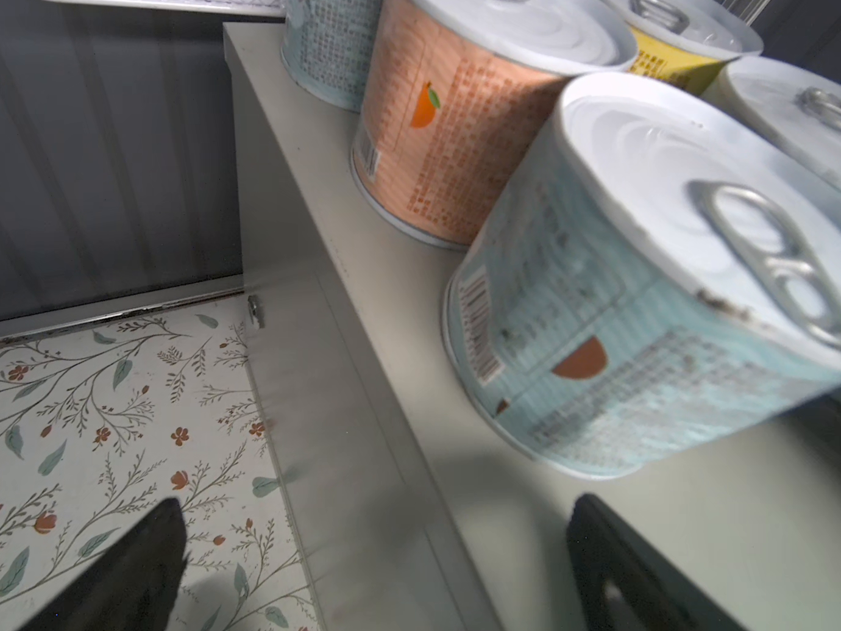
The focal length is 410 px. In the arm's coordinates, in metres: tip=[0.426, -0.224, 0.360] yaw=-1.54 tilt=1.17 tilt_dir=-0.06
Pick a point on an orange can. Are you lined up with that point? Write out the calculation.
Orange can: pixel (462, 108)
Where the gripper would land, going straight down: (292, 621)
Gap right in the picture ≈ 0.014 m
Gap up in the picture ≈ 0.083 m
Picture right, in the arm's axes = (cos(yaw), sin(yaw)) = (cos(-1.54), sin(-1.54)) = (0.031, -1.000)
Picture up, in the arm's axes = (-sin(yaw), cos(yaw)) = (1.000, 0.031)
Move = gap right · picture right + gap up · picture up = 0.014 · (0.031, -1.000) + 0.083 · (1.000, 0.031) = (0.083, -0.011) m
New position = tip + move = (0.426, -0.224) + (0.083, -0.011) = (0.509, -0.235) m
Distance to move = √(0.083² + (-0.011)²) = 0.084 m
Lined up (within 0.02 m)? 0.084 ≥ 0.02, so no
